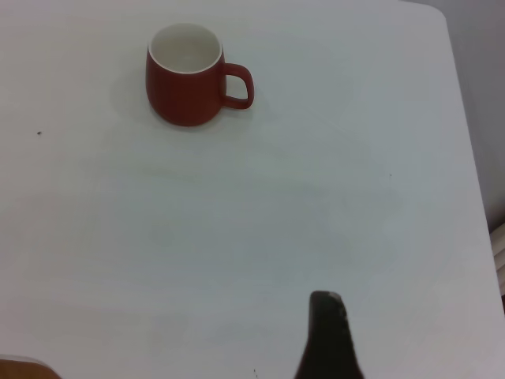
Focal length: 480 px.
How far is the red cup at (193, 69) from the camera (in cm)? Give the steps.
True size ≈ 11.2 cm
Edges: (178, 23), (210, 118)
Apparent size = √((210 − 178)² + (118 − 23)²) = 100 px
Depth = focal length × true size / apparent size = 480 × 11.2 / 100 = 53.8 cm
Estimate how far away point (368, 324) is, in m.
0.47
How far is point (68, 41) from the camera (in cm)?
61.6
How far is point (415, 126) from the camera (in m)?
0.60
